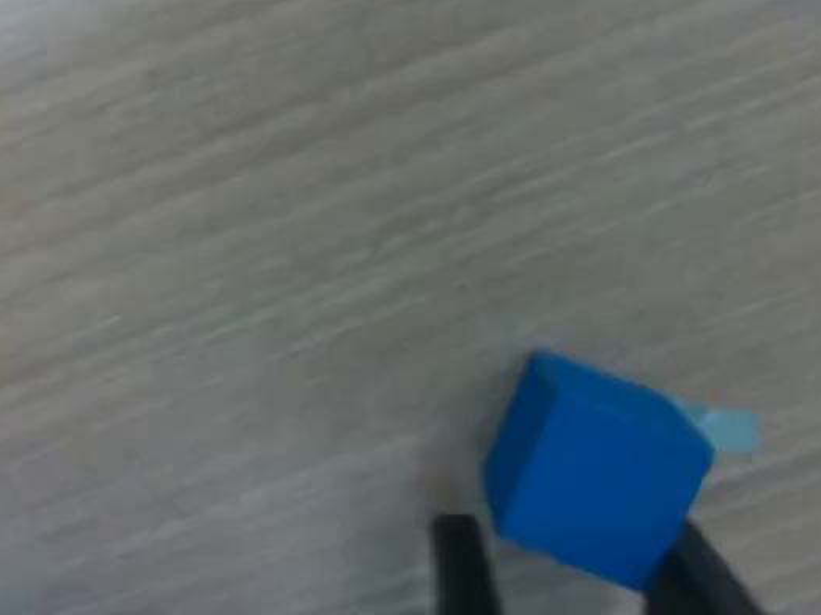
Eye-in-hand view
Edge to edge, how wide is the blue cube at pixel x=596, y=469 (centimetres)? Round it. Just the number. 3
